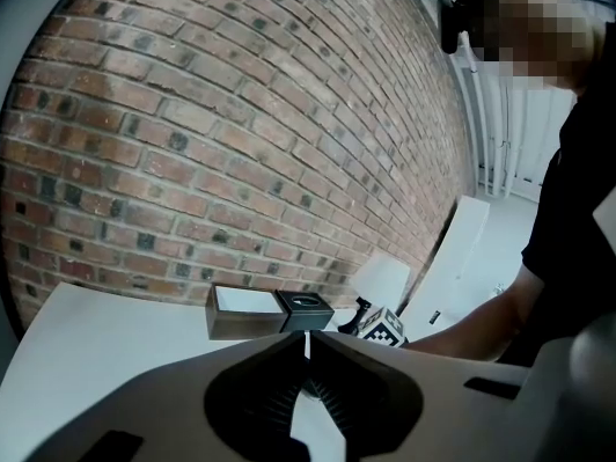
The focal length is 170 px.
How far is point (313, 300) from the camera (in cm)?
63.6
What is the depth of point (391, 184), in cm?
72.5
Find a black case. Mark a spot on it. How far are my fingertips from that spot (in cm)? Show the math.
Where the fingertips would meet: at (316, 322), depth ≈ 11.0 cm
Black case: at (313, 316), depth ≈ 55.8 cm
Ahead = object depth - fingertip depth = 55.8 - 11.0 = 44.8 cm
Right of the fingertips ≈ 2.2 cm
Down from the fingertips ≈ 19.7 cm
Distance = √(ahead² + right² + down²) = √(44.8² + 2.2² + 19.7²) = 49.0 cm
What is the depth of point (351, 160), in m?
0.556
